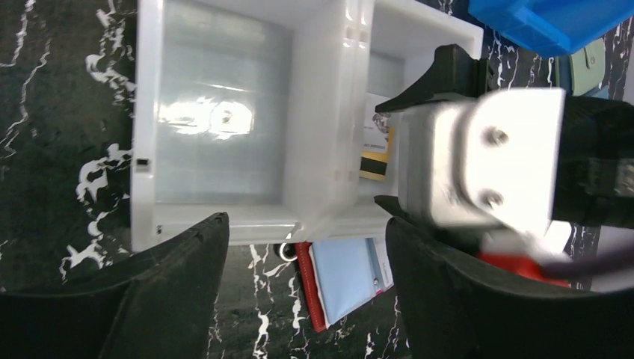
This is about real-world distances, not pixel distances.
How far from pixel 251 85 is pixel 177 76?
0.181 ft

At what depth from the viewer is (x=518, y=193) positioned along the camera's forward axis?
108 mm

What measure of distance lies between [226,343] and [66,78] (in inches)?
9.02

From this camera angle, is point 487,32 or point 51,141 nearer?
point 51,141

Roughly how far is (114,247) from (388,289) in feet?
0.901

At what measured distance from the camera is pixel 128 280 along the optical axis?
0.074 metres

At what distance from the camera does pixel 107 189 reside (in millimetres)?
216

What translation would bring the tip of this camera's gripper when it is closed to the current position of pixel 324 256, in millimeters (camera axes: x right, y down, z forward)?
(14, 49, 146)

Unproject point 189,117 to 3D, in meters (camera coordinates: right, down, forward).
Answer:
(-0.089, -0.048, 0.236)

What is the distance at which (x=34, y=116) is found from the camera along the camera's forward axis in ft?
0.631

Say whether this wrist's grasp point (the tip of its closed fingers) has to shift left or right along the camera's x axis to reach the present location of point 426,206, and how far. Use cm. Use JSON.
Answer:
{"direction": "right", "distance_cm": 4.2}

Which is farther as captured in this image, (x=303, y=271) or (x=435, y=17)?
(x=303, y=271)

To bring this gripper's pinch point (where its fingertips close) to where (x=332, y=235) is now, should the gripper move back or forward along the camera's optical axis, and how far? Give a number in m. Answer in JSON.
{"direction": "forward", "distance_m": 0.106}

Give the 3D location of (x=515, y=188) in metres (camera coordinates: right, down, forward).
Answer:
(0.069, 0.002, 0.108)

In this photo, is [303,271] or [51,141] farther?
[303,271]

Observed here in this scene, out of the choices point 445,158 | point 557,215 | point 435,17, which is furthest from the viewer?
point 435,17

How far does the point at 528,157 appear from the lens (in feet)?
0.353

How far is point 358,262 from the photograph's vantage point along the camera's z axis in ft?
1.054

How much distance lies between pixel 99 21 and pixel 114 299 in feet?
0.688

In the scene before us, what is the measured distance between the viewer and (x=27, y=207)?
0.642 feet

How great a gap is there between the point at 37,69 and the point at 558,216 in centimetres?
30.2

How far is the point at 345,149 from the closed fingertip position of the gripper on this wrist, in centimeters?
7.4

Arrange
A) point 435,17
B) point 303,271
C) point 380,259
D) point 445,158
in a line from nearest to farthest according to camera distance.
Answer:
point 445,158
point 435,17
point 303,271
point 380,259

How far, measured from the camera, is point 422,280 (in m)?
0.102

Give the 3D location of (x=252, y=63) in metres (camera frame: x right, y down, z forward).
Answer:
(-0.046, -0.094, 0.255)

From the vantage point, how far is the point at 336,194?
0.693 ft

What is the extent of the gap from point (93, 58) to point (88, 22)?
0.022 m
